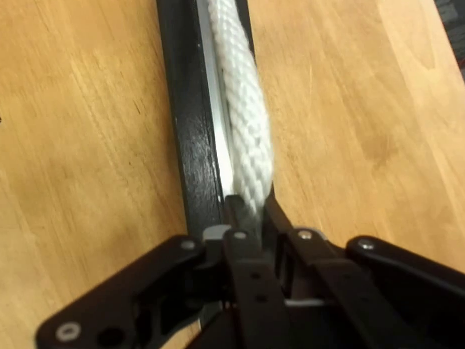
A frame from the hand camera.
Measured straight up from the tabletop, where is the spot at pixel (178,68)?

6.1cm

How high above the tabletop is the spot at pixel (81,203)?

0.0cm

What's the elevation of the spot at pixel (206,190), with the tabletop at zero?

5.8cm

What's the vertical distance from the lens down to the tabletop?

30.6cm

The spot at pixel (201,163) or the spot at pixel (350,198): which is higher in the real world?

the spot at pixel (201,163)

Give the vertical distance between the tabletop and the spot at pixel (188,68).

6.2cm

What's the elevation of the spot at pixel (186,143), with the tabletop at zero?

5.9cm

